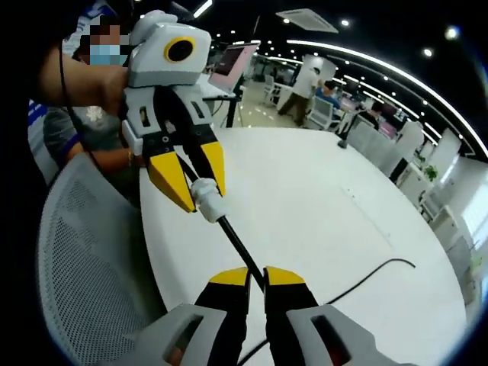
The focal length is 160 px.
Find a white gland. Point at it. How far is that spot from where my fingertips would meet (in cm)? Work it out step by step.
Where the fingertips would meet: at (255, 262), depth ≈ 12.5 cm
White gland: at (204, 194), depth ≈ 11.4 cm
Ahead = object depth - fingertip depth = 11.4 - 12.5 = -1.1 cm
Right of the fingertips ≈ -3.8 cm
Down from the fingertips ≈ -5.8 cm
Distance = √(ahead² + right² + down²) = √((-1.1)² + (-3.8)² + (-5.8)²) = 7.0 cm
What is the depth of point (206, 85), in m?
0.63
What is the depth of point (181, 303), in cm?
18.0
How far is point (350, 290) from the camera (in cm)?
23.8
